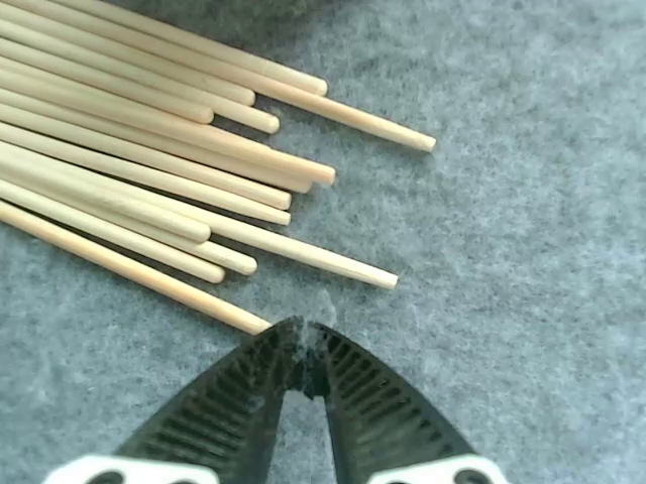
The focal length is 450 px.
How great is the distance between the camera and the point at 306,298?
139mm

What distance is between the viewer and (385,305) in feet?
0.451

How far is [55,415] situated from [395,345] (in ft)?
0.342

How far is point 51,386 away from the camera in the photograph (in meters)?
0.138

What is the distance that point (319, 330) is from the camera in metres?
0.121

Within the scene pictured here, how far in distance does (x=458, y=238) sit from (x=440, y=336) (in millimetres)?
30

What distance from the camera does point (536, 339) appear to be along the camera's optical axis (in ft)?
0.439

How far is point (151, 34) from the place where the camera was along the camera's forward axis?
15.3cm

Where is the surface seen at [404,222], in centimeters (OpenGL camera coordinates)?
(2.2, 0.6, -14.1)

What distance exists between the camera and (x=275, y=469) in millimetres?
131

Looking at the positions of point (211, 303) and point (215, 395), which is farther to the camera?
point (211, 303)

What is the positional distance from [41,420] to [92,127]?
0.092 meters

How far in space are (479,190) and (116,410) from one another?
129mm

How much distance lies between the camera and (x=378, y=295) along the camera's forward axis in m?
0.138

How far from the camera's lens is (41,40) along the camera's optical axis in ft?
0.502

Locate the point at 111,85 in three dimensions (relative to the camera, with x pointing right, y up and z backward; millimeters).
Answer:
(-73, 51, -149)

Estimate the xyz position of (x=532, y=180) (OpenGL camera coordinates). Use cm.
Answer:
(6.1, 1.9, -14.1)

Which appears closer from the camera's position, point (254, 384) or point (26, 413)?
point (254, 384)

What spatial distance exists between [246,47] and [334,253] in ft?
0.252

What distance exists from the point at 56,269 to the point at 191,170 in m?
0.054

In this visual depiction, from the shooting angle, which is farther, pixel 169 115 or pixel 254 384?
pixel 169 115
